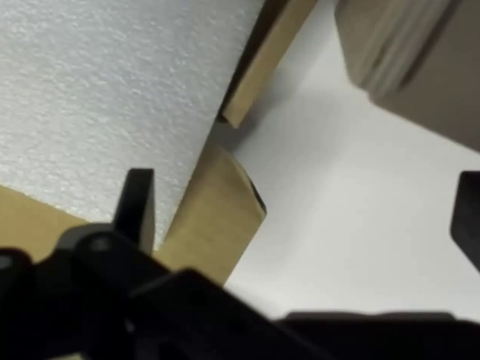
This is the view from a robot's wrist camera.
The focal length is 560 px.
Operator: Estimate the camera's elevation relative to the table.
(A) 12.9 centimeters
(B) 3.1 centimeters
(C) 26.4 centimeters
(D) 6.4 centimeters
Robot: C
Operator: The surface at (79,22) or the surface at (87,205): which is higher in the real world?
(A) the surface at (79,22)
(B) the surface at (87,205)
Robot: B
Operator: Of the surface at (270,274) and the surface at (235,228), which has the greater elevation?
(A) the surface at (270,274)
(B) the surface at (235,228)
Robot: B
